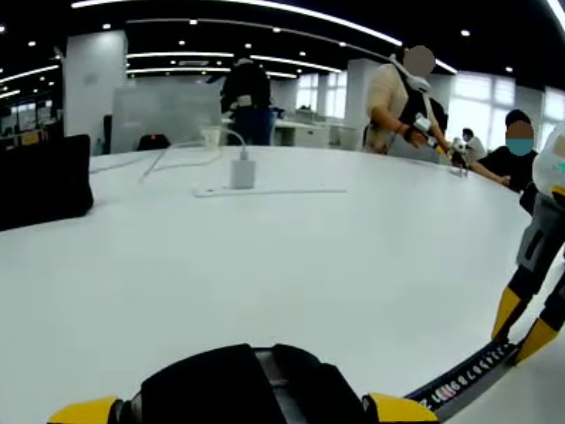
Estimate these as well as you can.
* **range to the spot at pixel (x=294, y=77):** 5.71 m
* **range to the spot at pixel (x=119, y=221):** 0.37 m
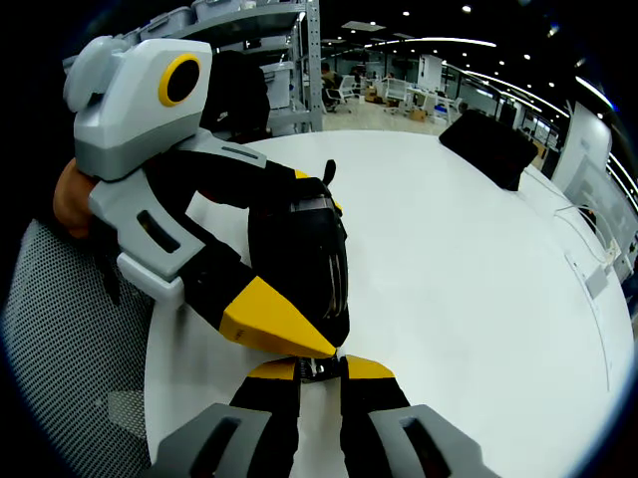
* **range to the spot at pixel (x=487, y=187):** 0.28 m
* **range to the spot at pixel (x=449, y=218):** 0.22 m
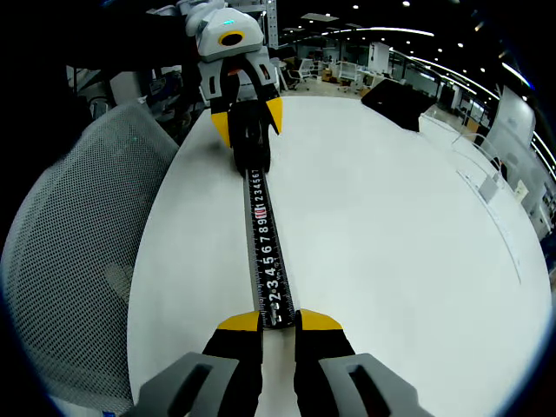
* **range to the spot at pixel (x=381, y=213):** 0.18 m
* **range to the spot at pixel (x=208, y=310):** 0.13 m
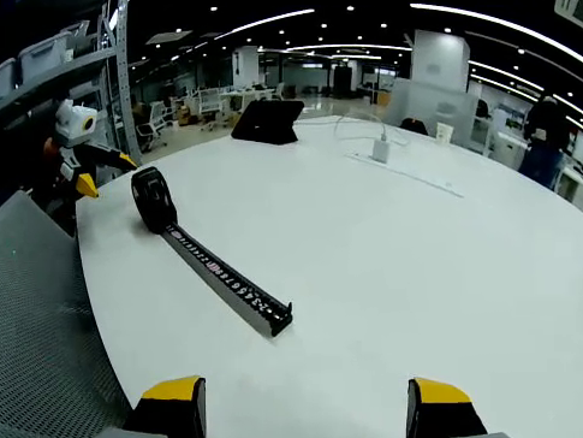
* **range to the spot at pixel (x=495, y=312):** 0.19 m
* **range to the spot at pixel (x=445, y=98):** 0.94 m
